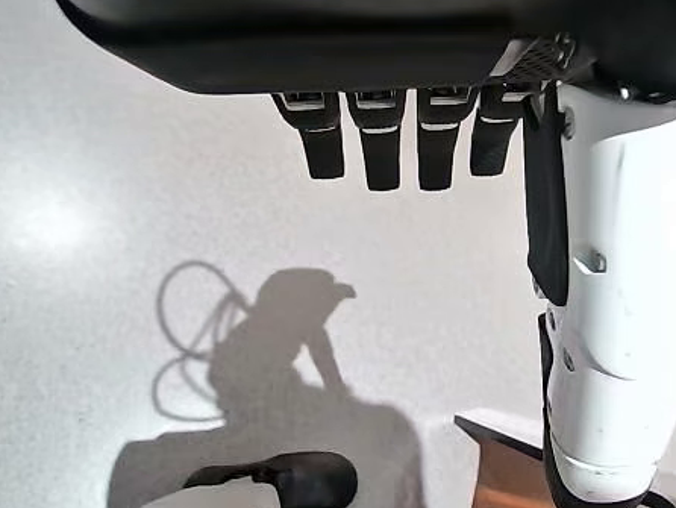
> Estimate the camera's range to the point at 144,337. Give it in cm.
61.4 cm.
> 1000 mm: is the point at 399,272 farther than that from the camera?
Nope.
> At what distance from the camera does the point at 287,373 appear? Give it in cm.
62.6 cm.
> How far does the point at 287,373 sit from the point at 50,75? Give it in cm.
50.1 cm.
